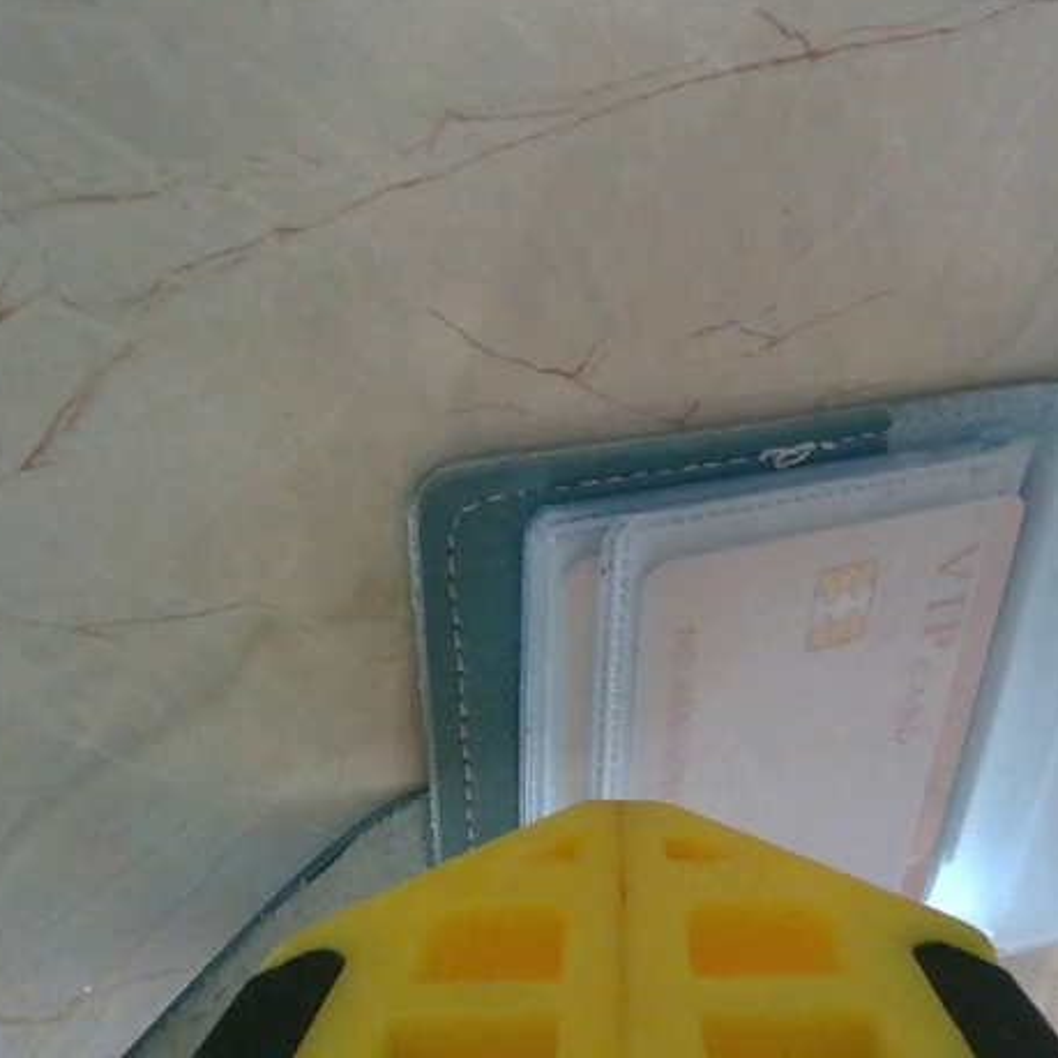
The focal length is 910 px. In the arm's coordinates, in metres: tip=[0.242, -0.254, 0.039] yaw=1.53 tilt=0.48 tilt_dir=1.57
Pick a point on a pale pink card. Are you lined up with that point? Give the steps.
Pale pink card: at (814, 655)
Where the gripper would land: (571, 776)
Error right in the picture ≈ 0.031 m
Error up in the picture ≈ 0.008 m
Picture right, in the arm's axes = (cos(yaw), sin(yaw)) = (cos(1.53), sin(1.53)) = (0.041, 0.999)
Picture up, in the arm's axes = (-sin(yaw), cos(yaw)) = (-0.999, 0.041)
Move = error right × picture right + error up × picture up = 0.031 × (0.041, 0.999) + 0.008 × (-0.999, 0.041) = (-0.007, 0.031) m
New position = tip + move = (0.242, -0.254) + (-0.007, 0.031) = (0.235, -0.223) m
Distance to move = √((-0.007)² + 0.031²) = 0.032 m
Lined up (within 0.02 m)? 0.032 ≥ 0.02, so no
